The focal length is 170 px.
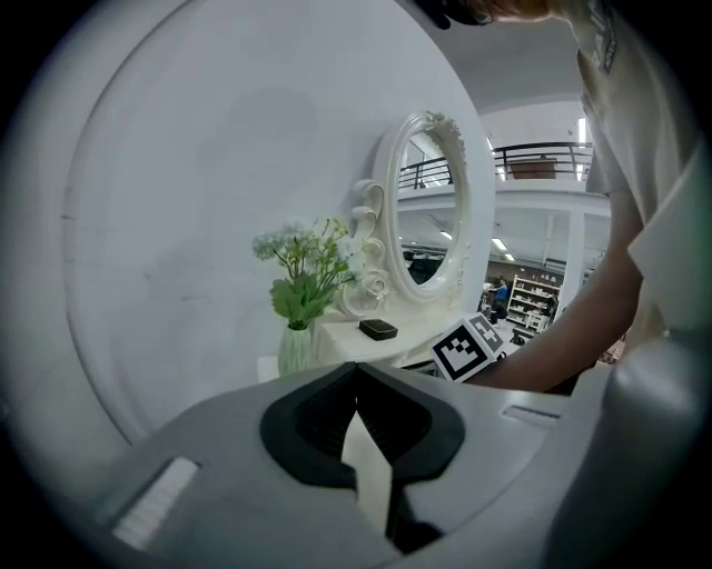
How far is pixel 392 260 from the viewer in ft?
1.42

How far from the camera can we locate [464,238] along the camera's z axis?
2.247ft

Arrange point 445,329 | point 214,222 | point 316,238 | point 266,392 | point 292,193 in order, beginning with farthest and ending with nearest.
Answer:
point 445,329 → point 292,193 → point 214,222 → point 316,238 → point 266,392

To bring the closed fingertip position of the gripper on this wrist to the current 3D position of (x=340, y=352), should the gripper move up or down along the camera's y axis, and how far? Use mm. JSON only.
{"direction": "down", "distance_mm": 70}

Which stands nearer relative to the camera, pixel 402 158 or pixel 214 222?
pixel 214 222

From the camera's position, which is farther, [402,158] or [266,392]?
[402,158]

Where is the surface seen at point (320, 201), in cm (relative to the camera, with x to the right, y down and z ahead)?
(-7.8, -18.2, 34.8)

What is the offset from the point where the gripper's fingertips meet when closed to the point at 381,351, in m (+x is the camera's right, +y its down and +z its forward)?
(0.039, 0.076, 0.189)

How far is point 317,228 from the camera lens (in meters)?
0.20

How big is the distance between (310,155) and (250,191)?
153 mm

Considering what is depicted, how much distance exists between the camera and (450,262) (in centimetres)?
69.2

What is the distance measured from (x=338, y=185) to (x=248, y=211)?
0.682 feet

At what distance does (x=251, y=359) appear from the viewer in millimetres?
327

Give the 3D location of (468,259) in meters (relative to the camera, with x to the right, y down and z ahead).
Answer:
(0.587, -0.123, 0.768)

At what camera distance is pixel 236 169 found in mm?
241

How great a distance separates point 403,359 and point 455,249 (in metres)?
0.60

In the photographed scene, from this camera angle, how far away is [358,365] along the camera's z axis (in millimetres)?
98

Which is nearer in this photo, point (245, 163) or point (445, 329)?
point (245, 163)

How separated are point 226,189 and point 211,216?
0.06 metres

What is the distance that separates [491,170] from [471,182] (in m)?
0.62

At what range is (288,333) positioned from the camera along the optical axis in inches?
9.49

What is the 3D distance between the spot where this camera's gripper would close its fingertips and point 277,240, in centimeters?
17.7

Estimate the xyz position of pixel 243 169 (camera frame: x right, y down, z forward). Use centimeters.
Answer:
(-21.6, -21.9, 24.8)

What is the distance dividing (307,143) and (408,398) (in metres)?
0.45

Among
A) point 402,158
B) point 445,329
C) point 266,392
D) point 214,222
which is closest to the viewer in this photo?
point 266,392

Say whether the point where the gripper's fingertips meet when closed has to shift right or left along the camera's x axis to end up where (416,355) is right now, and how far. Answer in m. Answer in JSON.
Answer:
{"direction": "right", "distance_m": 0.178}

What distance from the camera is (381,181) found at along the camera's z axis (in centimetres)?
36.6
